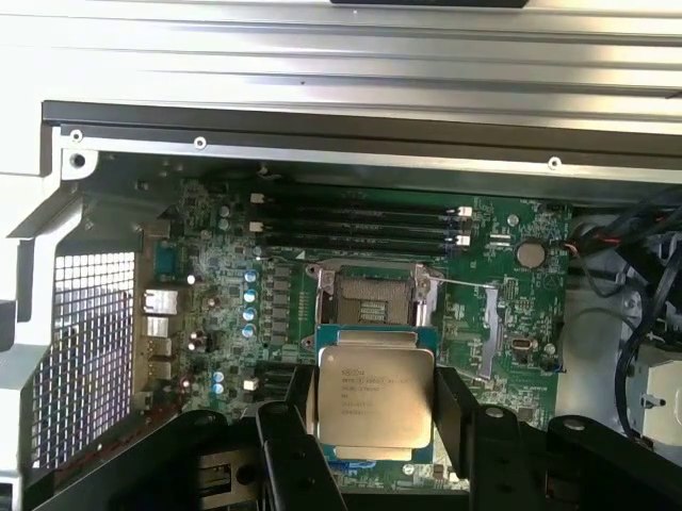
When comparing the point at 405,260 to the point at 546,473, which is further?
the point at 405,260

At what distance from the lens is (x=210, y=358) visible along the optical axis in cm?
32.4

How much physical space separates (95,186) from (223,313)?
0.15 m

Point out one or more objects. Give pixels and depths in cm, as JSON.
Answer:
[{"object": "cpu", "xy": [375, 397], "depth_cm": 14.1}]

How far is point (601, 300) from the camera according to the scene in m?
0.32

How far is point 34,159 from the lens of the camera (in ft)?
0.55

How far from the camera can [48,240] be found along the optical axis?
185 mm

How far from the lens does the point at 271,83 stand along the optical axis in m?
0.33

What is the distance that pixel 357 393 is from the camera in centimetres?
14.1

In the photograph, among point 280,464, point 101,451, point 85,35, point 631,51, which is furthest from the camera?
point 85,35

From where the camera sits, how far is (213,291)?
0.32 m

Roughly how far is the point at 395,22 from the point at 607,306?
275mm

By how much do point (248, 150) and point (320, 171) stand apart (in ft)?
0.41

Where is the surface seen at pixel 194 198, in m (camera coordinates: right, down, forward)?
(-0.111, -0.047, 0.320)

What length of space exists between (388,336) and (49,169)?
0.15 meters

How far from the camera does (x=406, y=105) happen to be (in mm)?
325

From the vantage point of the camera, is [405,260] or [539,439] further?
[405,260]

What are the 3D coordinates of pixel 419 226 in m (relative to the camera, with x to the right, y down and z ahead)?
(0.059, -0.026, 0.313)
